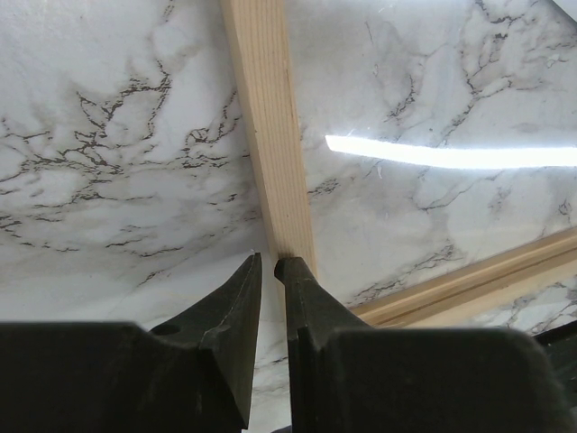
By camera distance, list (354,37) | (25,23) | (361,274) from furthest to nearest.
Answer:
1. (361,274)
2. (354,37)
3. (25,23)

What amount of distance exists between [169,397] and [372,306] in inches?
7.04

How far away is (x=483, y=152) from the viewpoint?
184mm

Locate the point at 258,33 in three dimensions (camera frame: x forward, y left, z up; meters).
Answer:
(0.119, 0.011, 0.063)

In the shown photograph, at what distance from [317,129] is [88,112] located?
0.281 feet

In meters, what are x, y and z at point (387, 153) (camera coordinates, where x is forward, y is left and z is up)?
(0.165, -0.045, 0.031)

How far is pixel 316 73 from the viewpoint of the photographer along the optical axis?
138 millimetres

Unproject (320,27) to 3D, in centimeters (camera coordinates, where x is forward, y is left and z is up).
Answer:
(13.1, -1.1, 7.2)

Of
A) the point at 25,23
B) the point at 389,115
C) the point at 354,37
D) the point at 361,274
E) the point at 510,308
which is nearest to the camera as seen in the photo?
the point at 25,23

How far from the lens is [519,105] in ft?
0.581

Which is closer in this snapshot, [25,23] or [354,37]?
[25,23]

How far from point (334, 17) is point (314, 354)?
12.9cm

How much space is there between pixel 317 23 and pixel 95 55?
7.8cm

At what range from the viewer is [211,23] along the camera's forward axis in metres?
0.119

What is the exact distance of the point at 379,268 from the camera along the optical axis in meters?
0.198

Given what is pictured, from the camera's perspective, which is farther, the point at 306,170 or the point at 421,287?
the point at 421,287

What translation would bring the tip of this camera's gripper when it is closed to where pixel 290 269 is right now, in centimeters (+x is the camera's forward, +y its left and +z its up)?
(-2.6, -0.6, 0.2)

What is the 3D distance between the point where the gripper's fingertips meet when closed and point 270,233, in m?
0.016

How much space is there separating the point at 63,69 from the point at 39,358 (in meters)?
0.114

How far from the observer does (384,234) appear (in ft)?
0.616

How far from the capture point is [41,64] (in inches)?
4.34

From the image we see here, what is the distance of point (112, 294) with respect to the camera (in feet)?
0.502

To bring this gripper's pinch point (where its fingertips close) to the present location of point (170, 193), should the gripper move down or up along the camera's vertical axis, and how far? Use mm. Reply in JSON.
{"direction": "up", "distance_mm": 30}

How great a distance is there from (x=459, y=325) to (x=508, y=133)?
0.133m

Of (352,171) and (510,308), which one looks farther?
(510,308)

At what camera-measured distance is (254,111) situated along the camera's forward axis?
0.128m

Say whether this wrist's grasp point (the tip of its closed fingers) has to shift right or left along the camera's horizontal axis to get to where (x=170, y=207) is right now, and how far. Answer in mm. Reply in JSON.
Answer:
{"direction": "left", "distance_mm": 43}
